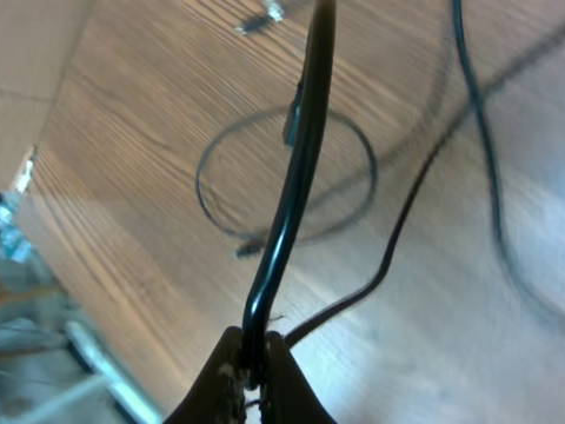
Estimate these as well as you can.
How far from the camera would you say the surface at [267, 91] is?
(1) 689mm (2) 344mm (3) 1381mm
(2)

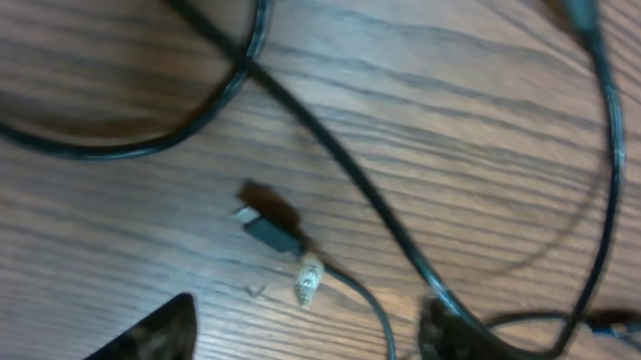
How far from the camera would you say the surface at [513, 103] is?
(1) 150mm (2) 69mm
(1)

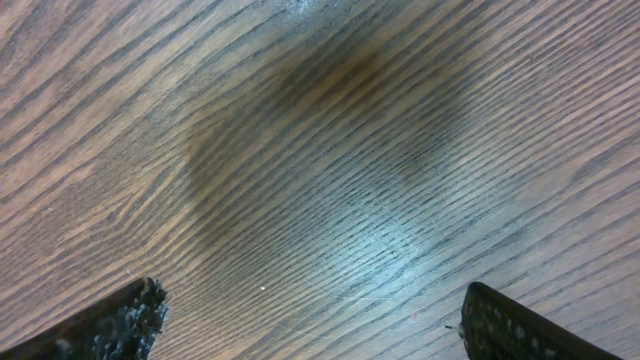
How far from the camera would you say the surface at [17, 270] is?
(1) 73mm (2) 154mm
(2)

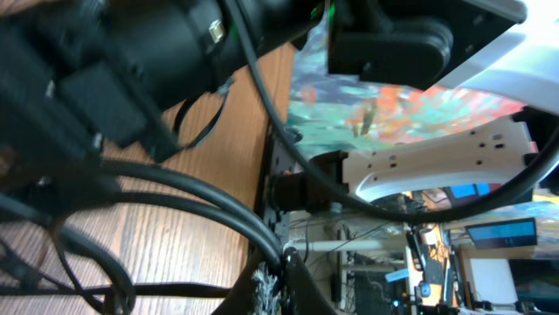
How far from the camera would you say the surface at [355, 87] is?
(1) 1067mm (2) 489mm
(1)

